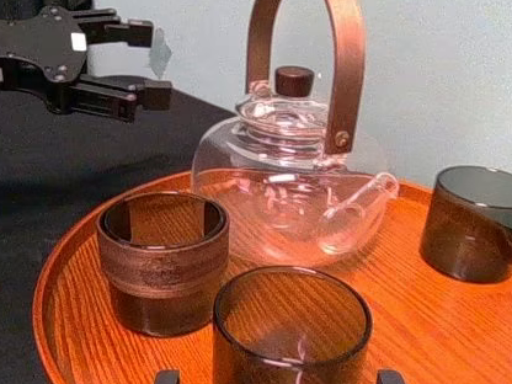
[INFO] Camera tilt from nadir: 65°
